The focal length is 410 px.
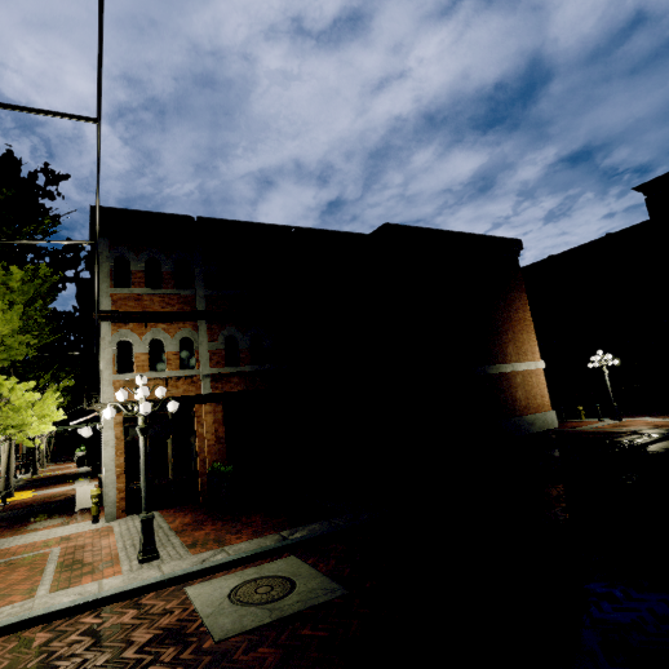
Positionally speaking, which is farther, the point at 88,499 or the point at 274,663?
the point at 88,499

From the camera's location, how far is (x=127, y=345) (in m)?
12.9

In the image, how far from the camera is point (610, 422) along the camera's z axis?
22013mm

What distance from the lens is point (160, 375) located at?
1305cm

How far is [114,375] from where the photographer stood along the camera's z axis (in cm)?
1235

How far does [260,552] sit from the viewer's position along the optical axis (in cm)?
794

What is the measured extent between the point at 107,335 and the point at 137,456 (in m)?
3.91

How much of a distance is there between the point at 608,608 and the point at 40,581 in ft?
30.0

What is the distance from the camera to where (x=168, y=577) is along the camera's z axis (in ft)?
23.2

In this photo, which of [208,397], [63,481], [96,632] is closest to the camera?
[96,632]

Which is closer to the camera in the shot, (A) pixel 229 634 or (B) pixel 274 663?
(B) pixel 274 663

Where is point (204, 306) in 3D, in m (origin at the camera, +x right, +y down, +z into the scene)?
(-4.58, -0.97, 14.16)

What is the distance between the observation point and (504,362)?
21781 mm

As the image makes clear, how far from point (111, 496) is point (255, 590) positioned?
24.0 ft

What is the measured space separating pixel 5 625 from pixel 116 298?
9178 mm

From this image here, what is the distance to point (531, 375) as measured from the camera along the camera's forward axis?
74.3ft

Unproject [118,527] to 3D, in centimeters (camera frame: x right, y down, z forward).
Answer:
(-586, 521, 1083)

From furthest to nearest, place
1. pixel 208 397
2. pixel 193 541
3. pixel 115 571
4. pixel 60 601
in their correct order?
pixel 208 397 → pixel 193 541 → pixel 115 571 → pixel 60 601

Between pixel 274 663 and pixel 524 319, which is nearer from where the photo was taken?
pixel 274 663

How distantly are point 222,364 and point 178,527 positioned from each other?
5.48 meters

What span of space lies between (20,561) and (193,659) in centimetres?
672

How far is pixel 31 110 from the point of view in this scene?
273 cm

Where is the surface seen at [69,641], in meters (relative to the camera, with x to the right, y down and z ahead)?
(-3.68, 4.24, 5.53)
